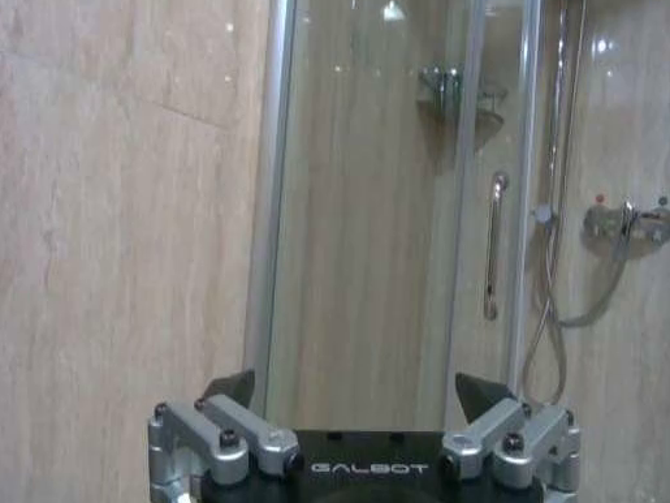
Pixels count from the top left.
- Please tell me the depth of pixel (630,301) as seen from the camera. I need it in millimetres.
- Around 1115 millimetres.
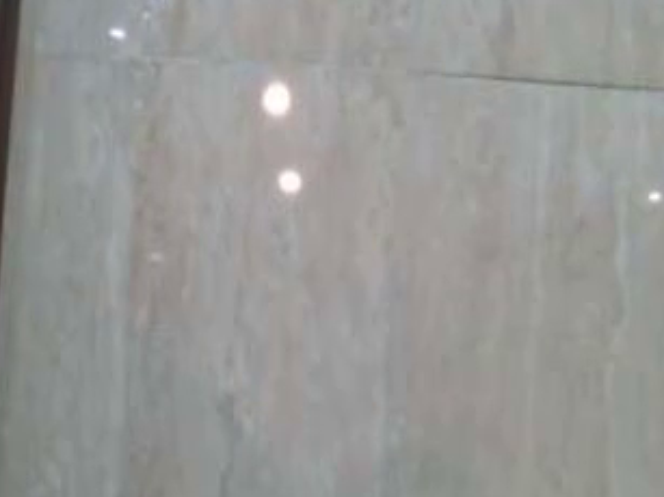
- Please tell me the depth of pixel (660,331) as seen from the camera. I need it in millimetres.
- Around 418 millimetres.
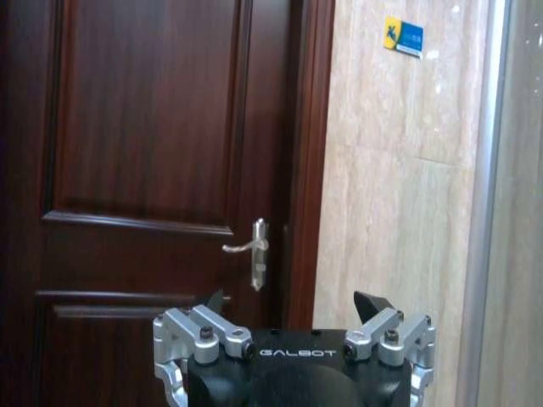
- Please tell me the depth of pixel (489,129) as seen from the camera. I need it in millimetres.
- Around 787 millimetres.
